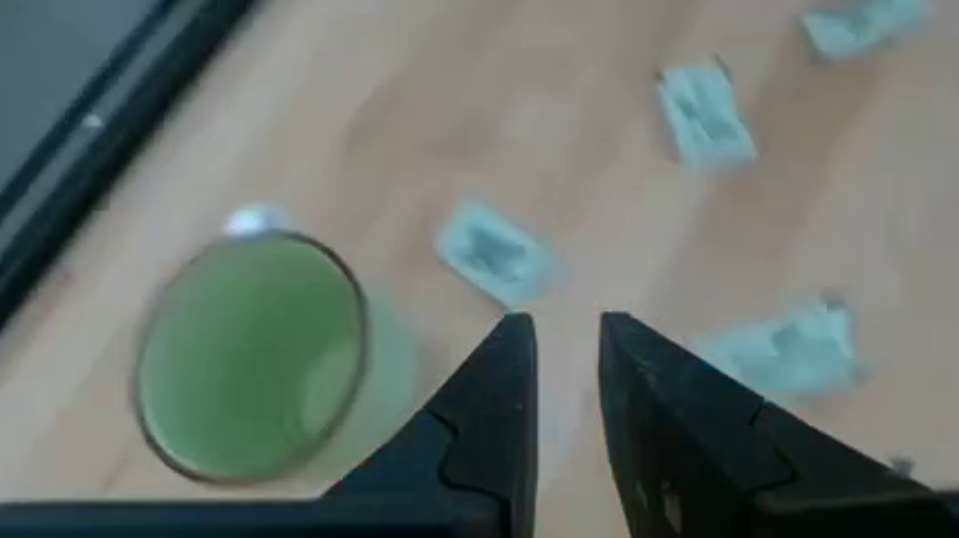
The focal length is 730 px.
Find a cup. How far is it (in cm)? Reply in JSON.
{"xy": [274, 382], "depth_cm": 31.8}
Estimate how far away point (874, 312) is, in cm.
30.2
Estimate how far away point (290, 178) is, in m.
0.396
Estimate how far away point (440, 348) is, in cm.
33.7
